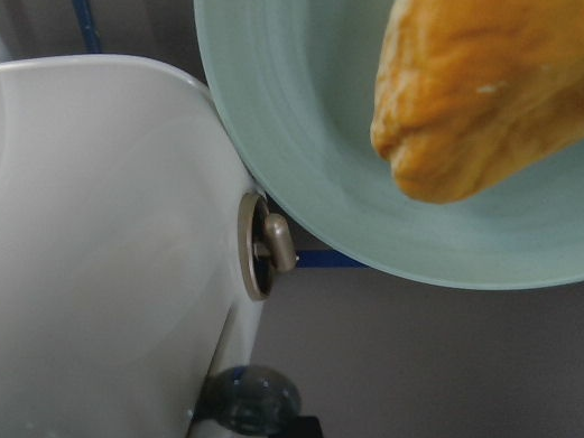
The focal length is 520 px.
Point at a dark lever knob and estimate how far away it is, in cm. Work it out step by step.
Location: (253, 400)
Endpoints: (241, 435), (257, 365)
Span in pixels = √((257 - 241)² + (435 - 365)²) = 72 px
Actual span ≈ 2.0 cm
Distance from the camera = focal length × actual span / span in pixels = 520 × 2.0 / 72 = 14.4 cm
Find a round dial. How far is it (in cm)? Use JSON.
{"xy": [269, 243], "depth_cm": 18.8}
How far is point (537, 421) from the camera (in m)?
0.282
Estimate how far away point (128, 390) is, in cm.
11.4
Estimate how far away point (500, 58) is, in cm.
13.2
